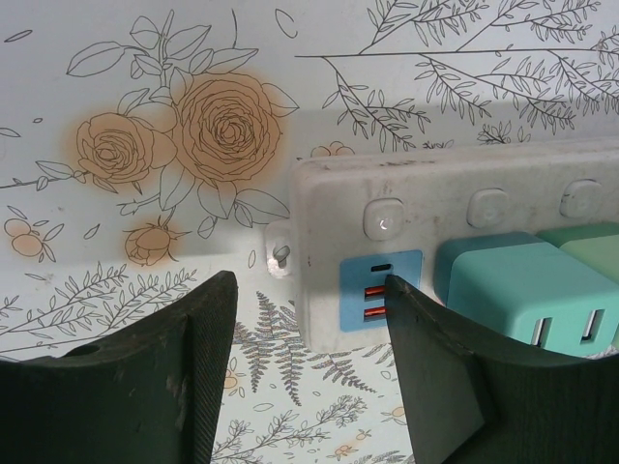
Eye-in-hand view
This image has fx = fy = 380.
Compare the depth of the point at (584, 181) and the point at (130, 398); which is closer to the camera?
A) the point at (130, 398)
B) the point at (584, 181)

A

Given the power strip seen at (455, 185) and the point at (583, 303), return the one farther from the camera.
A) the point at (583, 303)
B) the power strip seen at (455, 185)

B

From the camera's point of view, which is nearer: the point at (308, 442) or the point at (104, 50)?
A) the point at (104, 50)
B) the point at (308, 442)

A

